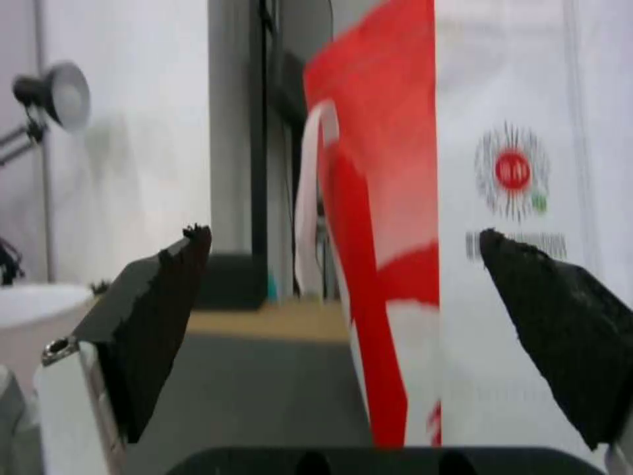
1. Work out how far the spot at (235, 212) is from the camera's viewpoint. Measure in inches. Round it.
41 in
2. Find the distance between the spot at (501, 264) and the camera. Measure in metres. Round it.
0.11 m
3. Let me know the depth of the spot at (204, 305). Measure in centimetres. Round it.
75 cm
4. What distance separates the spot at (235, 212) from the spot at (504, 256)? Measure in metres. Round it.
0.98 m
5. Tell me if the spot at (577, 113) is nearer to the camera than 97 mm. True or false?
False
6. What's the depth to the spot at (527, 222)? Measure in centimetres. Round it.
19 cm
